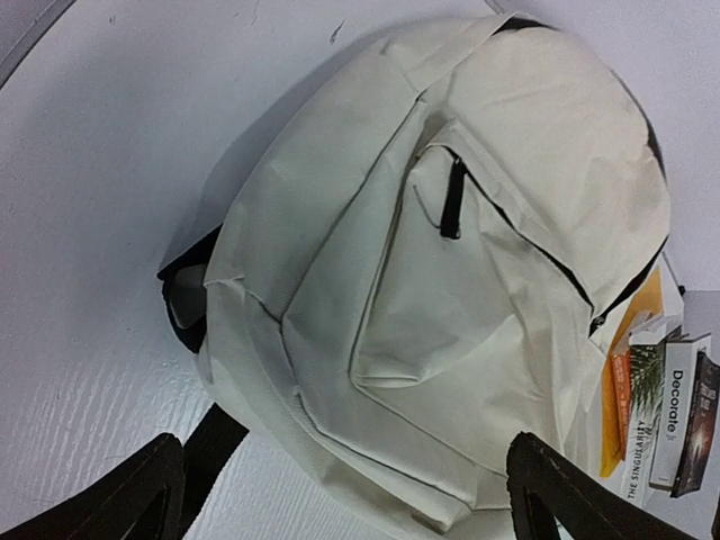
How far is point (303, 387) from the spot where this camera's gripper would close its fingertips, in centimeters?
5.3

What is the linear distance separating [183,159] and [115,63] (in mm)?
73

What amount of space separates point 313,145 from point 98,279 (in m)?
0.13

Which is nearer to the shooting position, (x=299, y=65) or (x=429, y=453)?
(x=429, y=453)

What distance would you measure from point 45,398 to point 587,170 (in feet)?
1.37

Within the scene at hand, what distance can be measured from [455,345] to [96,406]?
0.19 meters

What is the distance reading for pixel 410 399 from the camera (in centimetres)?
19.2

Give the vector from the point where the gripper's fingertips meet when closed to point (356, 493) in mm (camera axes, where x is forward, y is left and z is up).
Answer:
(76, -3, -64)

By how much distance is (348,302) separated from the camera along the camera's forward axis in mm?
168

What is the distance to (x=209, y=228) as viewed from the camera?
0.631 ft

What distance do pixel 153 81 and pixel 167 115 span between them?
23mm

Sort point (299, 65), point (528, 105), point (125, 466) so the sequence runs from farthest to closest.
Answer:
point (528, 105) > point (299, 65) > point (125, 466)

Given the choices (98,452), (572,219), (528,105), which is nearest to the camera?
(98,452)

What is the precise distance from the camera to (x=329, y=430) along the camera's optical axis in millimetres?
141

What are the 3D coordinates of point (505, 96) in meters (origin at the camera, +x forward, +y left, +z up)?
(0.255, -0.117, 0.126)

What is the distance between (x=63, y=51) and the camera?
0.491ft

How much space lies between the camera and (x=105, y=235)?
0.17 m

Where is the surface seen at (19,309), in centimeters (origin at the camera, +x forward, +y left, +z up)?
(14.1, 16.5, -2.3)

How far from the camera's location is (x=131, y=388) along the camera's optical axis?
0.17 meters

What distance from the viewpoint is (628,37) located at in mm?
315

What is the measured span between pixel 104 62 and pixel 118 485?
0.679 ft

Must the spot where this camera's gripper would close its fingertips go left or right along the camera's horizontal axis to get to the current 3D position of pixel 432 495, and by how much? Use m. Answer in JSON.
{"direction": "right", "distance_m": 0.044}

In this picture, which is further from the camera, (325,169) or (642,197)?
(642,197)

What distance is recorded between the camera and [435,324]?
191 millimetres

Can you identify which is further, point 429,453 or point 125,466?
point 429,453

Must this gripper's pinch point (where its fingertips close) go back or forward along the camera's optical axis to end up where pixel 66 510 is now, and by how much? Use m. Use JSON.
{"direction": "back", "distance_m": 0.044}

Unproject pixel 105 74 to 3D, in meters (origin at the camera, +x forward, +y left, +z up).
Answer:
(0.163, 0.134, 0.103)
